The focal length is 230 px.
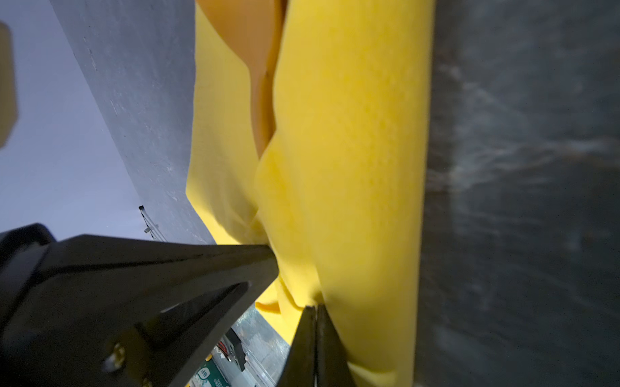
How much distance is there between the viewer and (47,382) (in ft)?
0.210

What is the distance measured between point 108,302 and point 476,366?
0.108 m

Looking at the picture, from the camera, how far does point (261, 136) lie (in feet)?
0.253

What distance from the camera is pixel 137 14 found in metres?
0.129

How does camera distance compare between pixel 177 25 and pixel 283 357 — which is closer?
pixel 177 25

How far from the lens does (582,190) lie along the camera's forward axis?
0.034 metres

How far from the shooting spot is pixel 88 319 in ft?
0.221

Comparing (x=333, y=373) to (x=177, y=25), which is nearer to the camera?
(x=333, y=373)

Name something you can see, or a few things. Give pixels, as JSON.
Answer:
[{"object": "spoon", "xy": [257, 47]}, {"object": "napkin", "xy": [355, 170]}]

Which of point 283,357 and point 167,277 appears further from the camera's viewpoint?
point 283,357

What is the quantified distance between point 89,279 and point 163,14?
0.109 m

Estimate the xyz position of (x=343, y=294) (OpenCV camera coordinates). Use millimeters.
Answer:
(11, 29, 71)

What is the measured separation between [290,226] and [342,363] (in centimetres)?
4.3

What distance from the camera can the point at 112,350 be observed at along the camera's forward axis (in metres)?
0.076

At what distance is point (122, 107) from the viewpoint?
253 millimetres

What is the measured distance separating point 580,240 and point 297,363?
6.7 cm

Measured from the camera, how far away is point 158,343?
0.341ft

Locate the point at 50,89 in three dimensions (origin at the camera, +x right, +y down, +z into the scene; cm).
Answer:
(-41.7, -15.6, 37.3)
